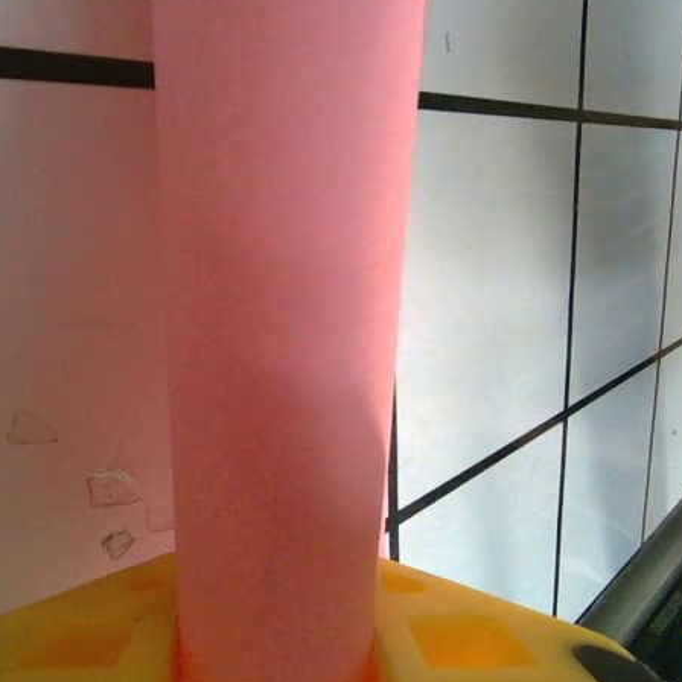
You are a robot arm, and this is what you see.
From the gripper's perspective, how far above or below its aim is the pink paper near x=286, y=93? -> up by 7.0 cm
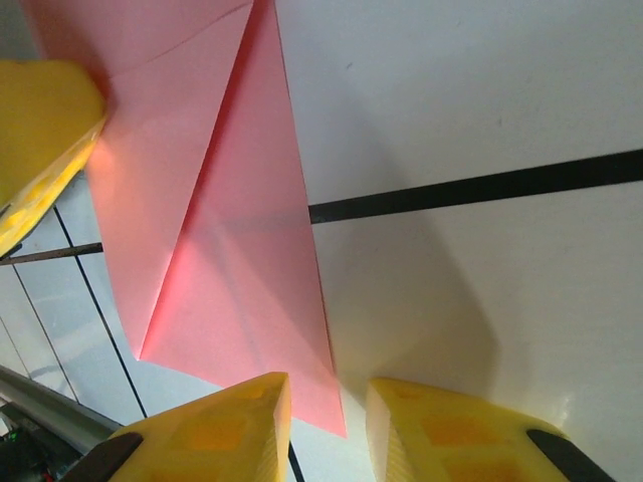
From the gripper's perspective, how far above or below its aim is the paper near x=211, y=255? -> up by 2.1 cm
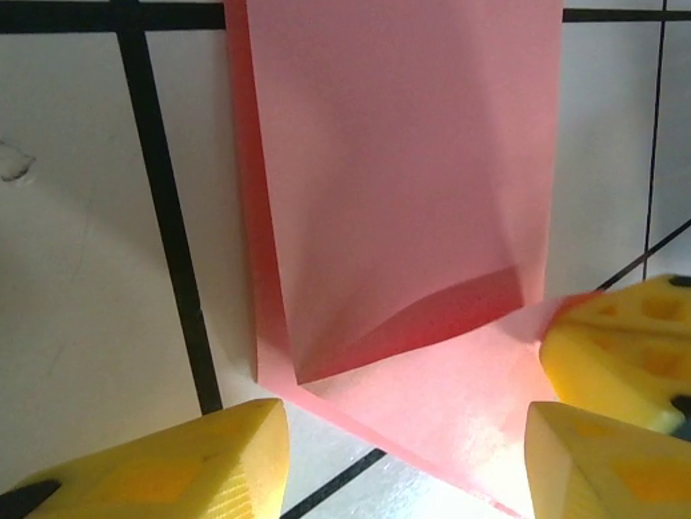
From the gripper's perspective, how far above or below its aim is the thin pink-red paper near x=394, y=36? -> up by 6.0 cm
